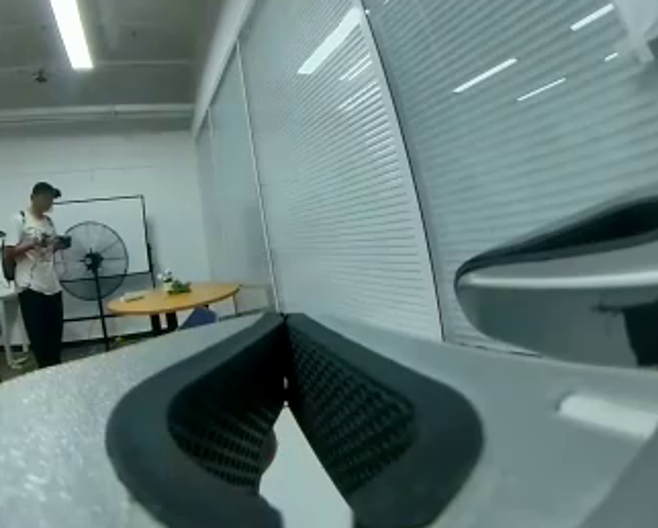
[request] I'd like the distance from the camera to point [142, 31]. [feet] Format: JSON
[reply] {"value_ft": 7.7}
[request] Judge whether point [552, 181] lies more than 3 ft away from the camera. Format: JSON
[reply] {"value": false}
[request] What's the camera's distance to point [309, 103]? [feet] Format: JSON
[reply] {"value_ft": 3.5}
[request] Give the depth of point [17, 334] relative to the camera. [feet] Format: JSON
[reply] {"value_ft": 8.6}
[request] how much further is point [97, 127] than point [256, 183] from the cam
[feet] Format: JSON
[reply] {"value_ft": 4.0}
[request] What's the z-distance of point [152, 31] from the camera? [feet] Format: JSON
[reply] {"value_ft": 7.9}
